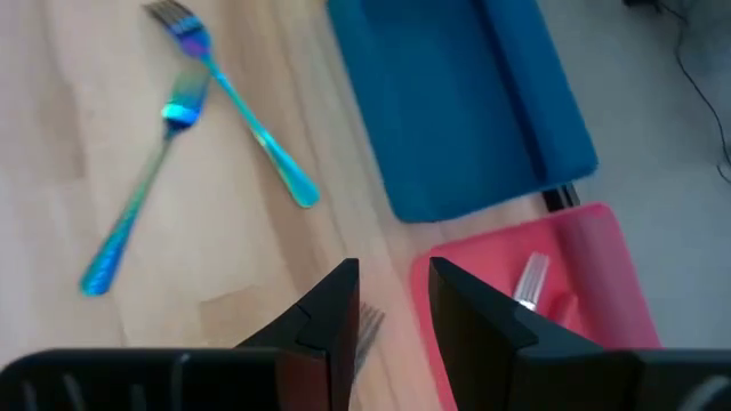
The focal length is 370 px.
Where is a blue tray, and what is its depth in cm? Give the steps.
Pixel: (481, 140)
Edge pixels: (363, 119), (556, 56)
Span in the image = √((556 − 363)² + (119 − 56)²) = 203 px
Actual span ≈ 19.0 cm
Depth = focal length × actual span / span in the image = 370 × 19.0 / 203 = 34.6 cm
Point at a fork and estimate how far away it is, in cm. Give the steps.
Pixel: (181, 112)
Edge pixels: (94, 294), (202, 66)
Span in the image = √((202 − 94)² + (294 − 66)²) = 252 px
Actual span ≈ 18.2 cm
Depth = focal length × actual span / span in the image = 370 × 18.2 / 252 = 26.7 cm
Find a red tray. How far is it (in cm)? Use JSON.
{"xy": [592, 300], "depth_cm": 34.9}
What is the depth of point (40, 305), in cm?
22.7
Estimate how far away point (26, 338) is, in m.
0.221
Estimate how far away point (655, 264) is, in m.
1.644
